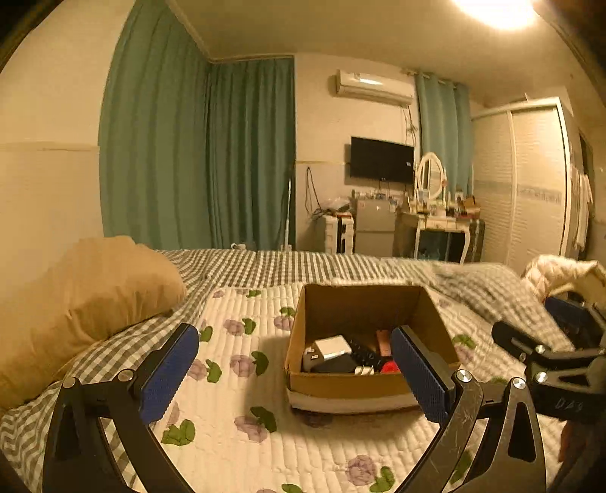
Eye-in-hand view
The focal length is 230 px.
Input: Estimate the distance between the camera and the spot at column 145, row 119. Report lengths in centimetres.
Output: 101 cm
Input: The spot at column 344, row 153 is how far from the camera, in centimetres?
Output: 219 cm
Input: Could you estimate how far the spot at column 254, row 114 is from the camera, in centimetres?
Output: 209 cm
